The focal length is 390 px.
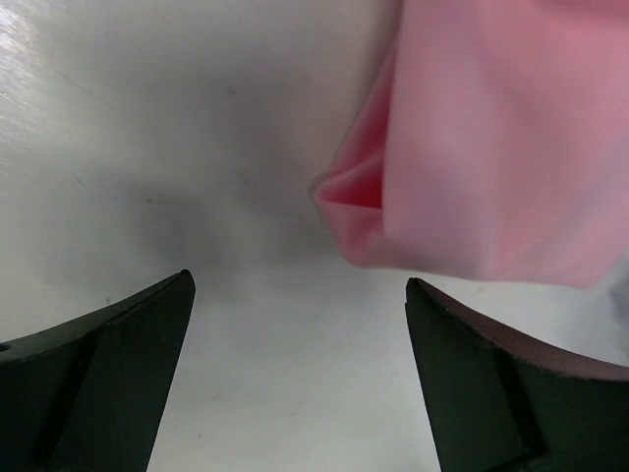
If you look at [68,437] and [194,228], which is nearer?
[68,437]

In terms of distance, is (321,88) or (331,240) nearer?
(321,88)

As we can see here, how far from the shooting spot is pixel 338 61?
12.6 centimetres

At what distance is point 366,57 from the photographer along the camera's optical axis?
0.420 feet

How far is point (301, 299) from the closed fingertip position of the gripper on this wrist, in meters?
0.042

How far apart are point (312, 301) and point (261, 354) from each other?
43mm

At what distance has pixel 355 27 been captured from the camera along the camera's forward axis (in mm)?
121

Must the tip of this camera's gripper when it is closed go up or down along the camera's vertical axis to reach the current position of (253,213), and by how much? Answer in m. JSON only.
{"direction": "up", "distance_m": 0.027}

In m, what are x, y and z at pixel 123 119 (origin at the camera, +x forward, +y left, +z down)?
(0.118, 0.059, -0.037)

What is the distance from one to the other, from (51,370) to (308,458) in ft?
0.913

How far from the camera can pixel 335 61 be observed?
126 mm

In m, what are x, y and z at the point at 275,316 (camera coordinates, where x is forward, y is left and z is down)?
(0.191, 0.019, 0.039)

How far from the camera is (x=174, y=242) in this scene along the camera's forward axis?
0.149m

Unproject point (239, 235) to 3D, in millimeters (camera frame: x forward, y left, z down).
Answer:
(156, 30, -1)

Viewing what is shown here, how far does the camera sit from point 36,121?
111 mm

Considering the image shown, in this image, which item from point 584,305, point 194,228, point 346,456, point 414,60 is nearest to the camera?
point 414,60

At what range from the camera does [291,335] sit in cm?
20.5

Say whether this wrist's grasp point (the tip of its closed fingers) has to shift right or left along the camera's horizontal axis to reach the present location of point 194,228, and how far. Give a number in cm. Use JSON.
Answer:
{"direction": "left", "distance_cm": 4.0}

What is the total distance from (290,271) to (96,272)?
0.079 metres

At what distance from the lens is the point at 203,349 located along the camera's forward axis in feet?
0.626

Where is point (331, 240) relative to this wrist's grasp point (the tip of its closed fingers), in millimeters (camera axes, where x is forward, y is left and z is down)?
(23, -14, -17)

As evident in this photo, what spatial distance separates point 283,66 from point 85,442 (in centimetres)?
11.4

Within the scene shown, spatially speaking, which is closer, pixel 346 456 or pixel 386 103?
pixel 386 103

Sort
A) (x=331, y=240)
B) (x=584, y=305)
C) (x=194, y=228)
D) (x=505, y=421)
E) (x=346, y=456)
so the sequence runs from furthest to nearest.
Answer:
(x=346, y=456)
(x=584, y=305)
(x=331, y=240)
(x=194, y=228)
(x=505, y=421)

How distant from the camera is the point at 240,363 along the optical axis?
206 mm

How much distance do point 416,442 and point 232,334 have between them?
25.0cm
